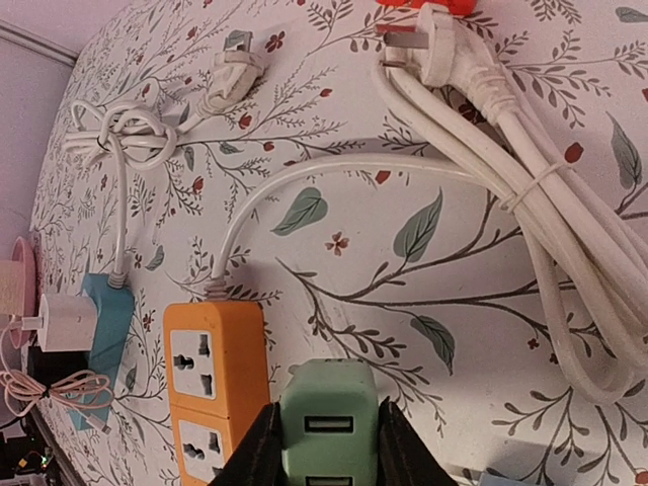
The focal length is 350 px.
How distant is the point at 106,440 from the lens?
257 mm

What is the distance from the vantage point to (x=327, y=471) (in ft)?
0.25

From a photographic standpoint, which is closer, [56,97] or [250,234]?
[250,234]

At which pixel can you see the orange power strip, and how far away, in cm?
(211, 377), 15.3 cm

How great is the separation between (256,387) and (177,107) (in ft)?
0.73

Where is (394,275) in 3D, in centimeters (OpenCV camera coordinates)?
(2.9, 1.5, 14.3)

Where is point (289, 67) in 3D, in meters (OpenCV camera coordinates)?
(-0.022, -0.106, 0.193)

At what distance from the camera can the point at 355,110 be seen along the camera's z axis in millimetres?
164

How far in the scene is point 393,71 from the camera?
126 millimetres

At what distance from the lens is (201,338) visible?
0.15 metres

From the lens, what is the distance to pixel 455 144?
111mm

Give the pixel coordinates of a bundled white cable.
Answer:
(527,203)

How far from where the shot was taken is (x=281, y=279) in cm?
17.2

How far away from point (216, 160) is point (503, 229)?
0.569 ft

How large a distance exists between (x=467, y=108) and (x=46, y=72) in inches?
33.00

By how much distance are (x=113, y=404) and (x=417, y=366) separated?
0.28 m

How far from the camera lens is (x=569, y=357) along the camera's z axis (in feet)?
0.30

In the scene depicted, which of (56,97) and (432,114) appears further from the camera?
(56,97)

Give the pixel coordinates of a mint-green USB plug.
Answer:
(327,417)

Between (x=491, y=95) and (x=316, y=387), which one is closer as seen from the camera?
(x=316, y=387)
